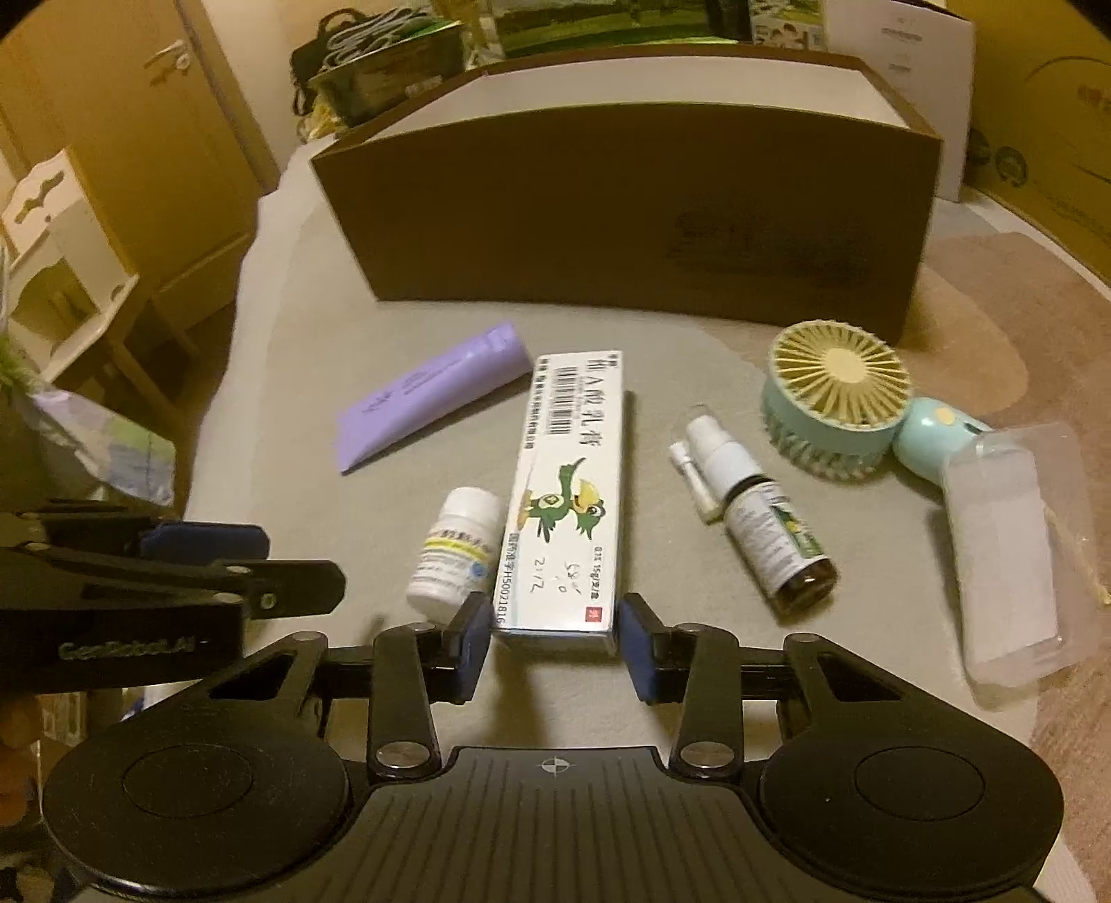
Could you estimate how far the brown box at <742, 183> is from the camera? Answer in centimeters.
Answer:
It's 19.2cm away.
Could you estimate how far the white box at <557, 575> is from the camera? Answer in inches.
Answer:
5.6in.
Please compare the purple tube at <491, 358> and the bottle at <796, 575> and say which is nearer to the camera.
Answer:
It looks like the bottle is nearer.
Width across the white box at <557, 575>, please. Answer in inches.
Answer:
It measures about 1.4in.
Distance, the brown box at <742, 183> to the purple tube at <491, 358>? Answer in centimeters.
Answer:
~14.4cm
